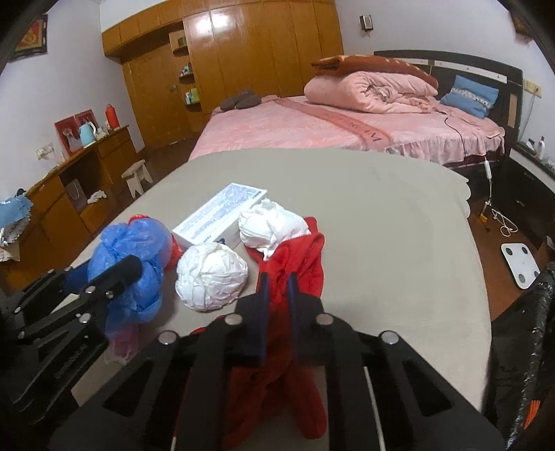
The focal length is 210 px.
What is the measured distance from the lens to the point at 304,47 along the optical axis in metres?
2.28

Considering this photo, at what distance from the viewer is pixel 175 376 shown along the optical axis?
5.3 cm

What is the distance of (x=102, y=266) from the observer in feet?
0.36

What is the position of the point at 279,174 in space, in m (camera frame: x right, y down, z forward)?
(0.001, -0.083, 0.327)

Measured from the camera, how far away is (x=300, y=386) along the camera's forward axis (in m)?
0.10

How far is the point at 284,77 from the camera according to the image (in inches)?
100.69

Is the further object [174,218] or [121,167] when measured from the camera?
[121,167]

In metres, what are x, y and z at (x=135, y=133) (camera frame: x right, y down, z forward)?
(-2.498, -1.644, 2.823)

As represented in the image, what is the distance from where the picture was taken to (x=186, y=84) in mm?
2471

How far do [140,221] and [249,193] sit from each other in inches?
5.09

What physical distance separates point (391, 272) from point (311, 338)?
0.12 meters

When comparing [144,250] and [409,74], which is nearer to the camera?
[144,250]

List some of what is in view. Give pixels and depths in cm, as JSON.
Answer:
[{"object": "beige table", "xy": [382, 215], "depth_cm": 22.1}, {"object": "red cloth", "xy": [295, 264], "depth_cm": 13.3}, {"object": "white printed box", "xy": [219, 218], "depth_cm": 21.1}]

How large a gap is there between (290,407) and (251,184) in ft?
0.95

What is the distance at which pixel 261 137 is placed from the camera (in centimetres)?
72.8

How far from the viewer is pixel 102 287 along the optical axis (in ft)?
0.30

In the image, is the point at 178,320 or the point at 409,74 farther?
the point at 409,74

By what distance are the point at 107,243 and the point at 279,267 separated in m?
0.13
